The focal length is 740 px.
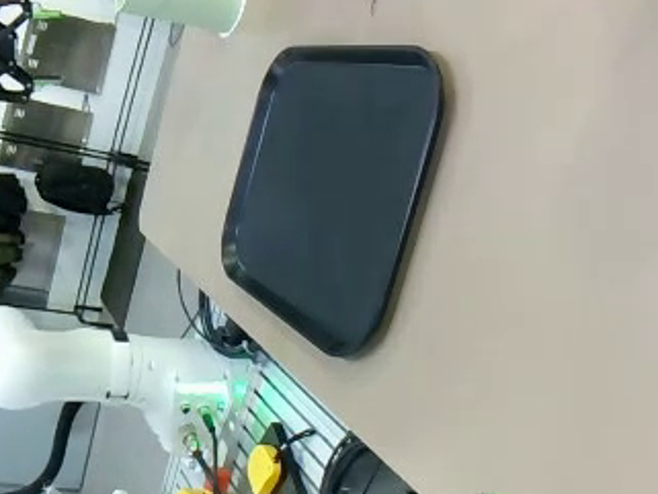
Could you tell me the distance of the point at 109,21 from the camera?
424.3 cm

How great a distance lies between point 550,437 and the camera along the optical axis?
419 mm

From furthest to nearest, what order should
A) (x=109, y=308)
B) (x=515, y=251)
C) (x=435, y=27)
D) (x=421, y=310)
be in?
1. (x=109, y=308)
2. (x=435, y=27)
3. (x=421, y=310)
4. (x=515, y=251)

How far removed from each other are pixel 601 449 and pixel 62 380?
2.598 ft

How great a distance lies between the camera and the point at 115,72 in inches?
169.44

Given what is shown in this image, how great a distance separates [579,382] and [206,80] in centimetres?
78.5

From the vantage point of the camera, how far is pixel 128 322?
162.43 inches

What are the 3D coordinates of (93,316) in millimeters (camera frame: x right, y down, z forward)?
(-1485, 430, 4513)

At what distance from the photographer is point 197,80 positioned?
3.527ft

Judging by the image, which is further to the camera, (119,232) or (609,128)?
(119,232)

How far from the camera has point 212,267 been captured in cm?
90.0

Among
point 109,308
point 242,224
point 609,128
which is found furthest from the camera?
point 109,308

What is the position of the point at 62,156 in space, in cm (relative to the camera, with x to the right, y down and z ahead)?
(-151.2, -53.8, 405.2)

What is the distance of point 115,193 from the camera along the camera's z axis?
431.0 centimetres

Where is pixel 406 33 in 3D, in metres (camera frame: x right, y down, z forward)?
(0.070, -0.185, 0.626)

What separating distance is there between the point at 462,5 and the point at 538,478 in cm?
35.8

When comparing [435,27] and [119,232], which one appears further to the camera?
[119,232]

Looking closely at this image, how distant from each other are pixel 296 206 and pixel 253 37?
294 millimetres

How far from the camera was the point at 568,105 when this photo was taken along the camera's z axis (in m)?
0.45

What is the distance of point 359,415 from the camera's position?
58.4 centimetres

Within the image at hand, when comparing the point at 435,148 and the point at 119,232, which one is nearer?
the point at 435,148

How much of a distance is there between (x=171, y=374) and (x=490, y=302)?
26.87 inches

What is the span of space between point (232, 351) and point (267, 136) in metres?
0.39
